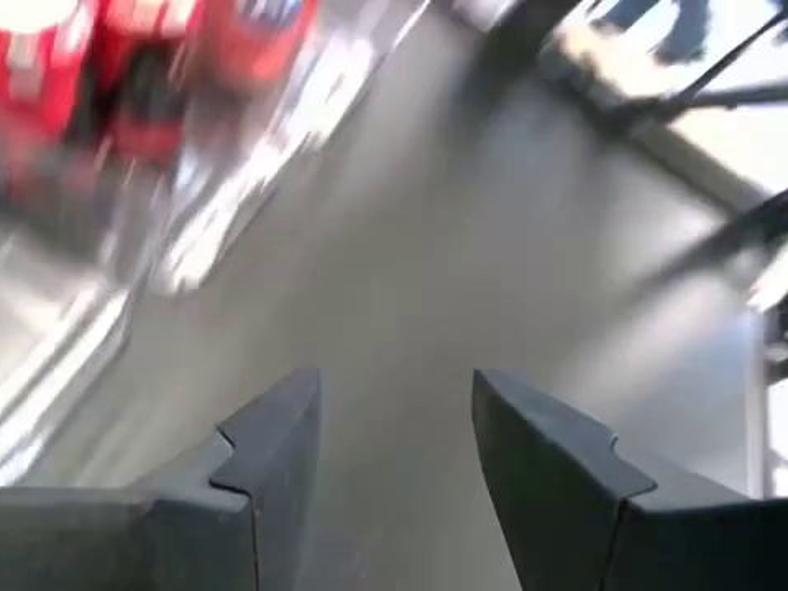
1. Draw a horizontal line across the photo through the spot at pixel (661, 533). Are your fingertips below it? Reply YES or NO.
NO.
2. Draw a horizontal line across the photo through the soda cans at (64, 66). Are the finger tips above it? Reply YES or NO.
NO.
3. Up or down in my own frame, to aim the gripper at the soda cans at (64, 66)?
up
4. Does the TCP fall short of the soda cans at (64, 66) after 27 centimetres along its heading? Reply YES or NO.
NO.
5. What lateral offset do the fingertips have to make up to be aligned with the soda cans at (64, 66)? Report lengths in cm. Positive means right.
-15.9
